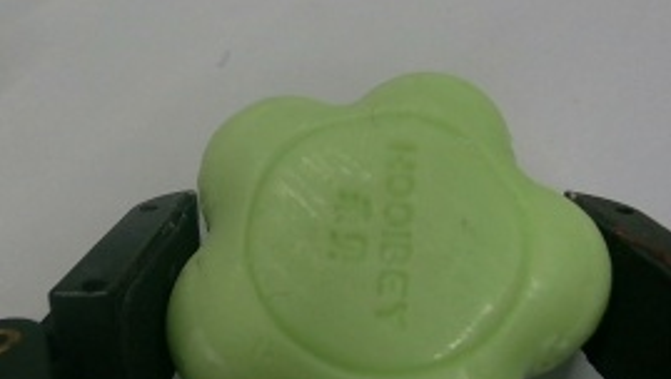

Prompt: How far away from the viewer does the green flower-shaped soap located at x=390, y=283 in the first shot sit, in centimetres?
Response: Somewhere near 5.9 centimeters.

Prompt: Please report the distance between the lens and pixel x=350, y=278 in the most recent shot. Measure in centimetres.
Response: 6.0 centimeters, roughly.

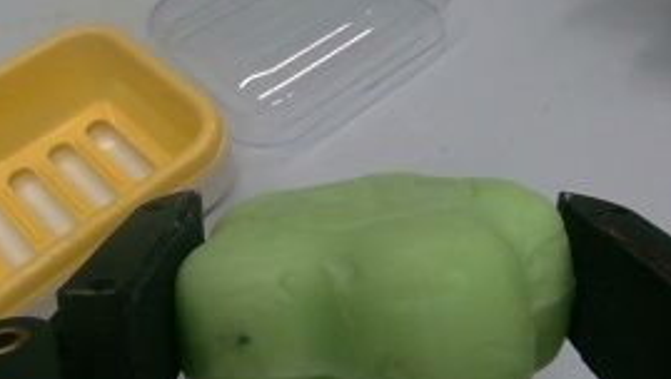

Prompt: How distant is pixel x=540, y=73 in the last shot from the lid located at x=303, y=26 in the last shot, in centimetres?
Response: That's roughly 11.8 centimeters.

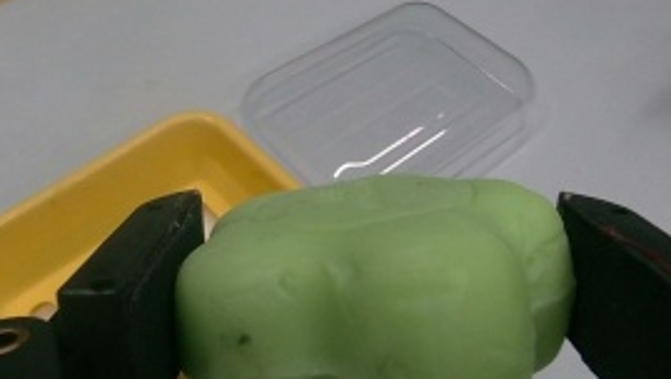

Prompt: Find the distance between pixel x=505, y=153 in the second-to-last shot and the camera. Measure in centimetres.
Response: 23.0 centimeters from the camera.

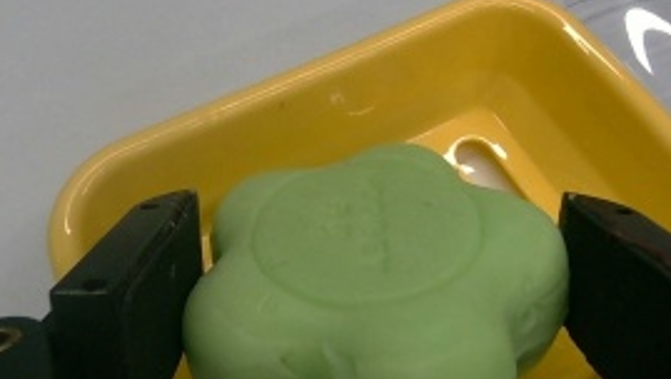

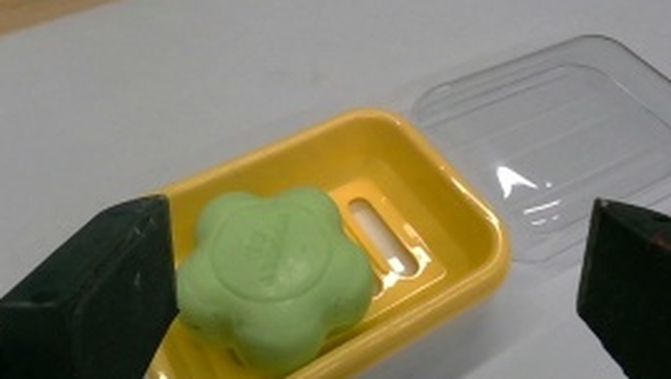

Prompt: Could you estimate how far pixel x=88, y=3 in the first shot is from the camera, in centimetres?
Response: Depth: 13.7 centimeters.

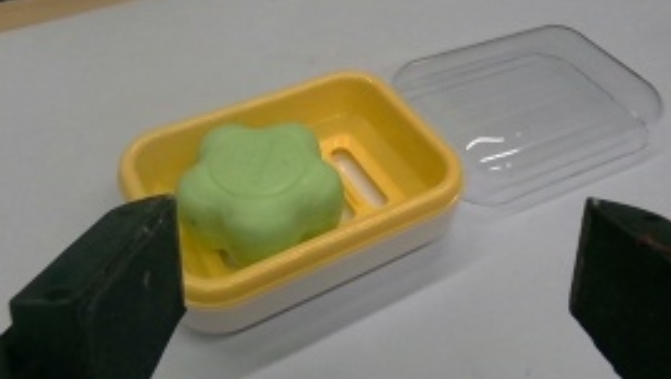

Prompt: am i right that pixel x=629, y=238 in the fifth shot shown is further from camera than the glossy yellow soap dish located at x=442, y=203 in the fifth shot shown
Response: nope

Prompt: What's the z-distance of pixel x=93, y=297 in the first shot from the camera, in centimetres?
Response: Looks like 6.1 centimeters.

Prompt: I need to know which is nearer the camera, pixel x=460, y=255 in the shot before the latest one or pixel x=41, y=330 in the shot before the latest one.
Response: Looks like pixel x=41, y=330 in the shot before the latest one.

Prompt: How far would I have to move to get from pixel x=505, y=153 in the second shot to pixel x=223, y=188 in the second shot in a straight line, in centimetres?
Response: They're about 11.8 centimeters apart.

